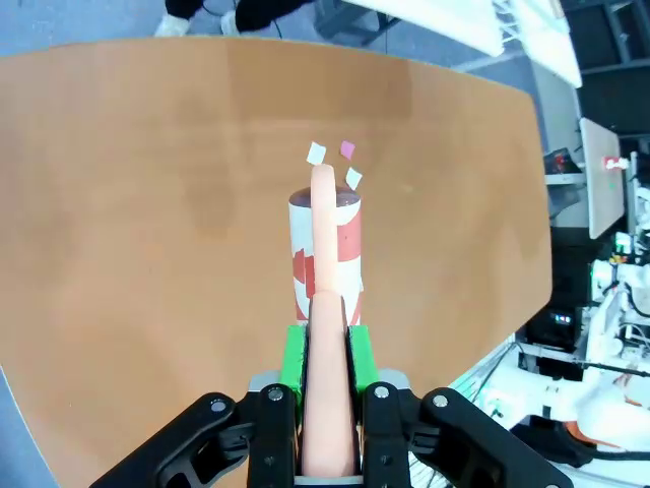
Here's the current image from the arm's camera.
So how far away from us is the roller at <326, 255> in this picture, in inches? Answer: 6.2 in
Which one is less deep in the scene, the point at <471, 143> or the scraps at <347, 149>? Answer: the scraps at <347, 149>
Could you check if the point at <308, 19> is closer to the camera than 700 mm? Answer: no
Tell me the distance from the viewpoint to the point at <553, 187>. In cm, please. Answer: 192.2 cm
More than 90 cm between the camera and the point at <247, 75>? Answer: no
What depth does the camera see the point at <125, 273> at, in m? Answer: 0.324 m
